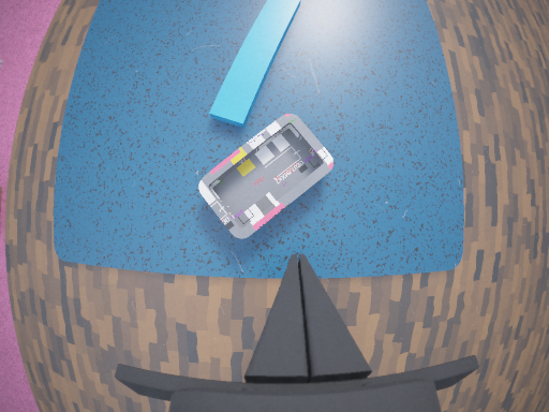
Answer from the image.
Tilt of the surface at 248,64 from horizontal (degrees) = 0
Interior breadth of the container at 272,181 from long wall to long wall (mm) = 36
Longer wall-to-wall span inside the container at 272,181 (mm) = 70
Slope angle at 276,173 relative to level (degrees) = 0
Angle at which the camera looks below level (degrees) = 88
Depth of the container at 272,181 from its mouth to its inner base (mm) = 13
